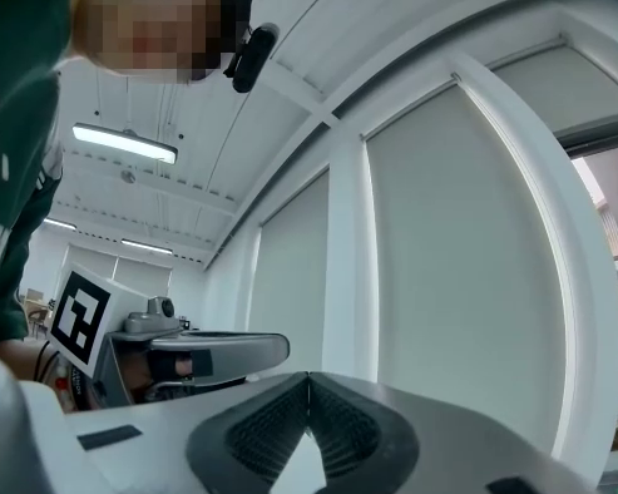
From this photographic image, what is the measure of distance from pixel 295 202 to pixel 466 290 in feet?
5.073

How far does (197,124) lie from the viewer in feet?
4.813

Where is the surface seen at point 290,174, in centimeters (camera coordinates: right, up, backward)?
(-18.4, 70.9, -183.4)

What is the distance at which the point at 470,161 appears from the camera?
0.649m

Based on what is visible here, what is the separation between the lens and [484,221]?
55.8 cm

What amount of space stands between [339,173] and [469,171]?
71.3 centimetres

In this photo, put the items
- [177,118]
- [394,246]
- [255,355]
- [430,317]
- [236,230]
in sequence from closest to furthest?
[255,355], [430,317], [394,246], [177,118], [236,230]

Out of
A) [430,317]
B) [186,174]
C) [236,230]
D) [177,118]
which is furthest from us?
[236,230]

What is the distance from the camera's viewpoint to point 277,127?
154.7cm

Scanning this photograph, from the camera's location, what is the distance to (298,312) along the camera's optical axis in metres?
1.268

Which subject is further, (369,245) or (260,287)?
(260,287)

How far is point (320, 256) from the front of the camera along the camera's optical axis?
1275mm

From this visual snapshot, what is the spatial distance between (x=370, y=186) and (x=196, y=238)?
3.314m

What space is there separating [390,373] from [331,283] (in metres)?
0.492

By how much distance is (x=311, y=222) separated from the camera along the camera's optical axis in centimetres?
148.4

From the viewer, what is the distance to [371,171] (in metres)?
1.158

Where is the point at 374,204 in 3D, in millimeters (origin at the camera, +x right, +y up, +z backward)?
(373, 248, -1064)

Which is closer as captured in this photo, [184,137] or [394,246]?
[394,246]

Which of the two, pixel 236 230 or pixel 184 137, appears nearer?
pixel 184 137

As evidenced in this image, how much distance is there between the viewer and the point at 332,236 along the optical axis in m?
1.015

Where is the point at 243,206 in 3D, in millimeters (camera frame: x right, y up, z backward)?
(-802, 513, -2298)

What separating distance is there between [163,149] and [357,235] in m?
1.662

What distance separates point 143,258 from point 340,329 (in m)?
4.313
